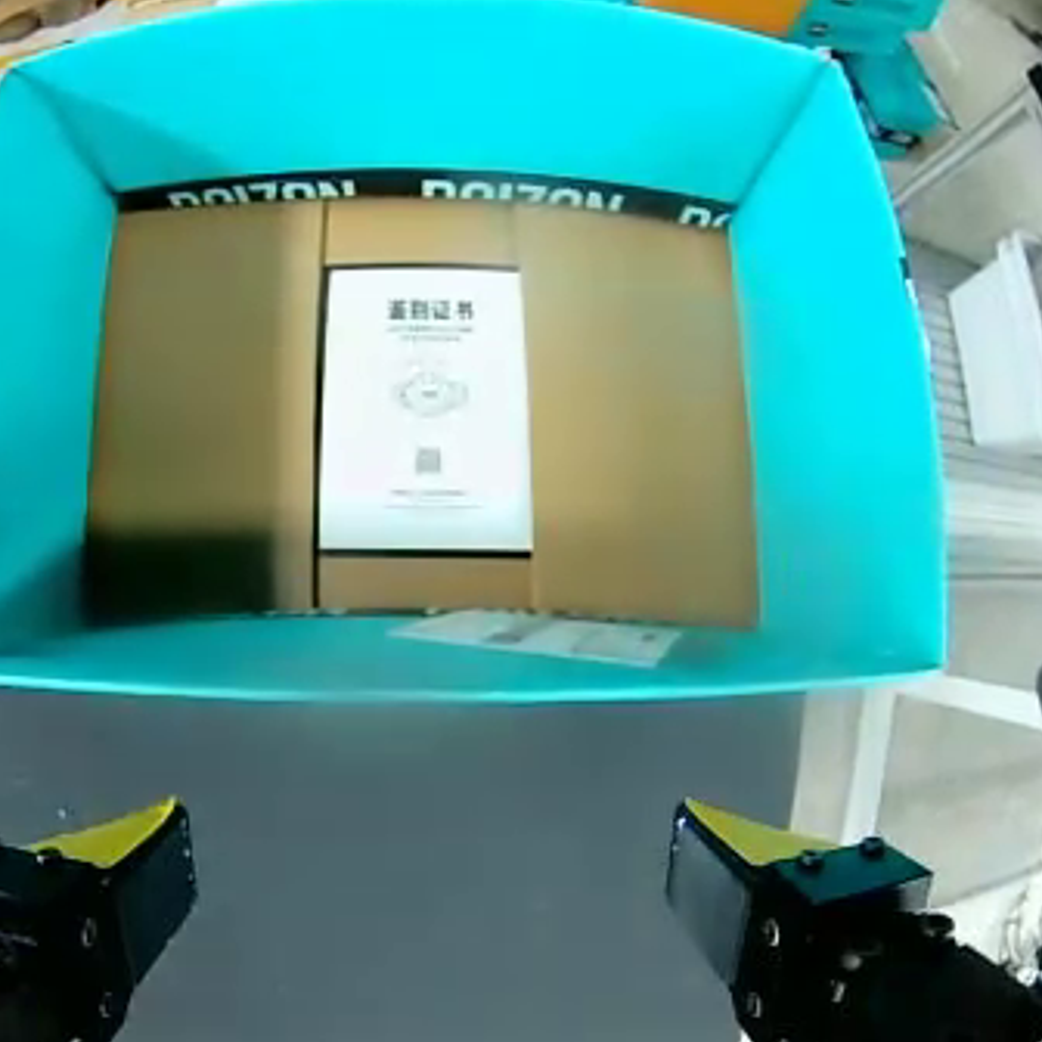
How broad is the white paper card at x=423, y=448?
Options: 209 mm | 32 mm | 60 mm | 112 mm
112 mm
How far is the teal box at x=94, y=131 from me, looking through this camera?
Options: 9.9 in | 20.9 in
9.9 in
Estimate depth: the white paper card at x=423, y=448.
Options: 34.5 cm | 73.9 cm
34.5 cm
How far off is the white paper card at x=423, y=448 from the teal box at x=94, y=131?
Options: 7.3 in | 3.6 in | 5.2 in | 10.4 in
10.4 in
